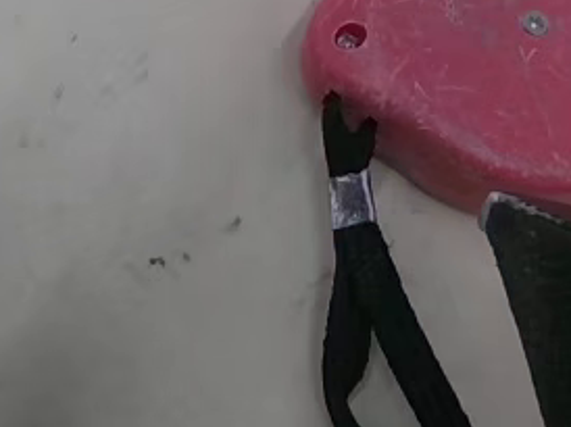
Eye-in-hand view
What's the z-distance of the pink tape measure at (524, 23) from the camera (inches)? 5.4 inches
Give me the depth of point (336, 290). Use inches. 5.2 inches
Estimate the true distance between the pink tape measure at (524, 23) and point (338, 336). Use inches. 2.3 inches
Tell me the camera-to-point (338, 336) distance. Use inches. 5.1 inches
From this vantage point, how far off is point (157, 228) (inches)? 5.2 inches
